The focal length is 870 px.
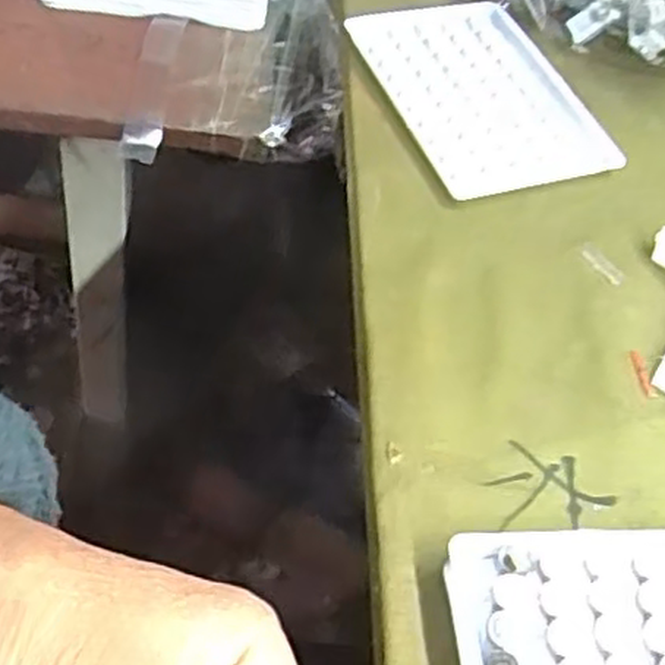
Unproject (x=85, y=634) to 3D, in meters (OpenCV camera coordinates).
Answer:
(-0.053, 0.065, 0.189)

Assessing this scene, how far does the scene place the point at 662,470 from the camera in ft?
1.064

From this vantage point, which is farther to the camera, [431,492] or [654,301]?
[654,301]

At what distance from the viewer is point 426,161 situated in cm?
39.7

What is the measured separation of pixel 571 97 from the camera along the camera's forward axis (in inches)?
17.34

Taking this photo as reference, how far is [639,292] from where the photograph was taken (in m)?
0.377

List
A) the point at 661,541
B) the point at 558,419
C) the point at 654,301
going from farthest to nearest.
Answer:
1. the point at 654,301
2. the point at 558,419
3. the point at 661,541

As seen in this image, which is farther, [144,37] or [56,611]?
[144,37]

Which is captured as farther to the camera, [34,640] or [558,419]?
[558,419]

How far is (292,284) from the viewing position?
1299 mm

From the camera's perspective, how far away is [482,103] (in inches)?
17.10

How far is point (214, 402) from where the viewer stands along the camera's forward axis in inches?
40.73

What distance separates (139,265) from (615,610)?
44.19 inches

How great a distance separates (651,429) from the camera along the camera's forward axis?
1.095ft

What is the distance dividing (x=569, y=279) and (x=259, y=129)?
0.184m

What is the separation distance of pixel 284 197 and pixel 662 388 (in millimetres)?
935

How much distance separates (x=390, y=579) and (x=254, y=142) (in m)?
0.259

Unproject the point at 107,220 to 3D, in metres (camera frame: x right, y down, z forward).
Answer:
(-0.154, -0.077, 0.591)

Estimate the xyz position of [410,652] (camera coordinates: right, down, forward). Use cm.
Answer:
(2.4, 9.8, 27.2)

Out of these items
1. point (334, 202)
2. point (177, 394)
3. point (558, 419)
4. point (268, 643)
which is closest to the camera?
point (268, 643)

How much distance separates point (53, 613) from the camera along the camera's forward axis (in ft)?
0.619

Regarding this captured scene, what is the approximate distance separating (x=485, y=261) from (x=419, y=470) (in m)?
0.105

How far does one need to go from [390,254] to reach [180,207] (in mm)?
949
